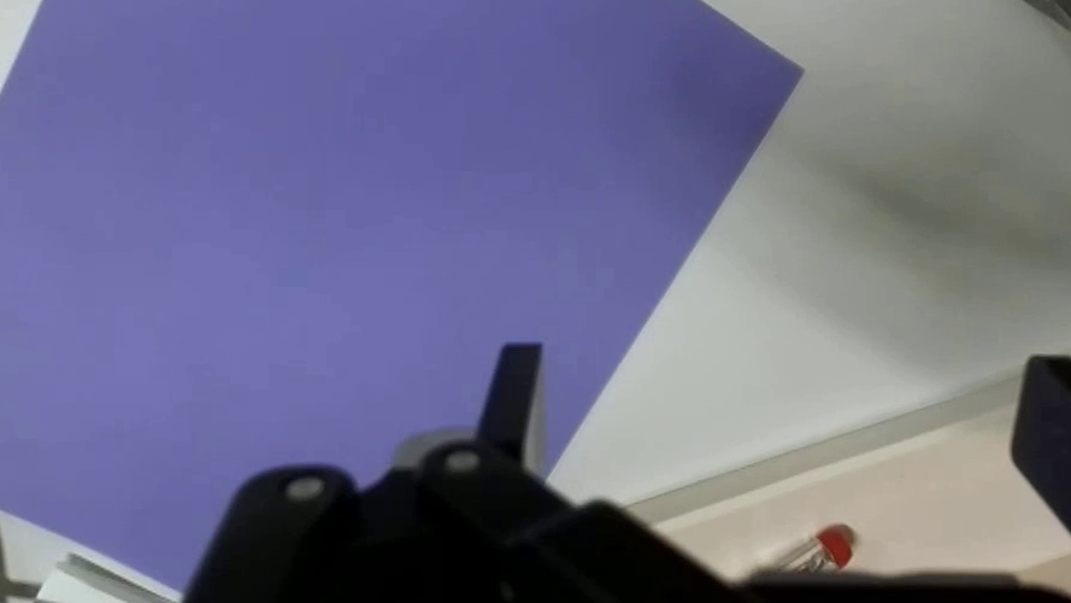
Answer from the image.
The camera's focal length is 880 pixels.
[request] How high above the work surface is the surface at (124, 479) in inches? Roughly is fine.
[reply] approximately 0in
